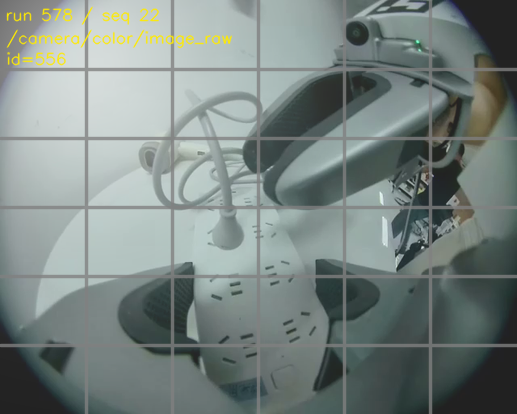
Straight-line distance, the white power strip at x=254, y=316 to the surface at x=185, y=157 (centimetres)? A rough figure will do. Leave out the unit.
33
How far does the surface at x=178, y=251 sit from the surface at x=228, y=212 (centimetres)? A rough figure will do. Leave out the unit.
8
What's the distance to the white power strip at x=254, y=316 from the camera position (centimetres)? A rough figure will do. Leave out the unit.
6
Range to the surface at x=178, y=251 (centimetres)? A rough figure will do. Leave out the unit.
11
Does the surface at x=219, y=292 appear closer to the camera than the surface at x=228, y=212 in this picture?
yep
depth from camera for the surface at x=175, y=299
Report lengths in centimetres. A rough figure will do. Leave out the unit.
5
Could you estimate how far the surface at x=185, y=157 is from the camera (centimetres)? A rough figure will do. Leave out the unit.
27
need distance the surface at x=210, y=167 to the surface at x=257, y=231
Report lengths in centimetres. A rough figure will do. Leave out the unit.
21
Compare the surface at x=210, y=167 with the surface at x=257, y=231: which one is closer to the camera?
surface at x=257, y=231
